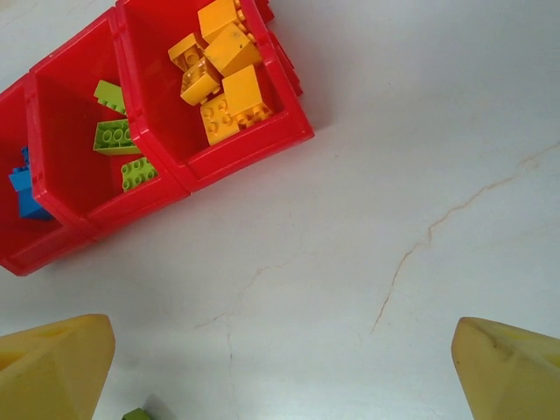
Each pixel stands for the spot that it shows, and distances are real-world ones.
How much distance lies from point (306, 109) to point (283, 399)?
243 mm

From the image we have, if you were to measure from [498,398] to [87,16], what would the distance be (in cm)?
57.1

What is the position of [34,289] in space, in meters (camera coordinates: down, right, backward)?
(0.095, -0.293, -0.409)

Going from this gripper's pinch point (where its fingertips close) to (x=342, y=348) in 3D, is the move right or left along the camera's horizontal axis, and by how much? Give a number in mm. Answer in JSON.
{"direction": "right", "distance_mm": 47}

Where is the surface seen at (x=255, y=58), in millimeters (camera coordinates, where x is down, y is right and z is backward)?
(-135, -20, -305)

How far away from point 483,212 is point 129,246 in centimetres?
32.5

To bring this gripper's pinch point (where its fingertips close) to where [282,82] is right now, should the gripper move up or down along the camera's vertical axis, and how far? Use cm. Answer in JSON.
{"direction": "up", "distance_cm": 12.3}

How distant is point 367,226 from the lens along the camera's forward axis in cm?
26.8

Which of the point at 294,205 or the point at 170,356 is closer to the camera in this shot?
the point at 294,205

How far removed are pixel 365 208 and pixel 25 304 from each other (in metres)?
0.415

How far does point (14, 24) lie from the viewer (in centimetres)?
52.5

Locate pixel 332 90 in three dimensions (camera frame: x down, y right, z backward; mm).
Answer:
(-104, 47, -298)

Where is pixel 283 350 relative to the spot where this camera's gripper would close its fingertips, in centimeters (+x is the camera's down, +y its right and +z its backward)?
(8.0, 0.2, -18.4)

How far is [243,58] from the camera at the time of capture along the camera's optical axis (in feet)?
0.992

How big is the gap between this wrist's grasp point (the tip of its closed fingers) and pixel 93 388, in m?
0.050

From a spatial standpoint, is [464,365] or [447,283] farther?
[447,283]

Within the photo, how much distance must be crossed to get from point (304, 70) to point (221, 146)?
4.31 inches

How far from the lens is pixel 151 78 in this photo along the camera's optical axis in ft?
0.986

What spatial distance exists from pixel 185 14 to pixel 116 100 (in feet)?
0.369

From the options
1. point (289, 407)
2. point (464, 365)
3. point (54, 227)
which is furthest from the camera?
point (54, 227)

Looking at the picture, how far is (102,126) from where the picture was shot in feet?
1.217

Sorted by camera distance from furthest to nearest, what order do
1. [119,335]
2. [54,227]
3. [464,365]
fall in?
[54,227] → [119,335] → [464,365]

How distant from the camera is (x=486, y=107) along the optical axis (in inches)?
9.77

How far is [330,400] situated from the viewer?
0.845 feet

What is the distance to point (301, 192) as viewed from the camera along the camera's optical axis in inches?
11.57

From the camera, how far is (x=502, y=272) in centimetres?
22.8

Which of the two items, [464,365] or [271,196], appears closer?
[464,365]
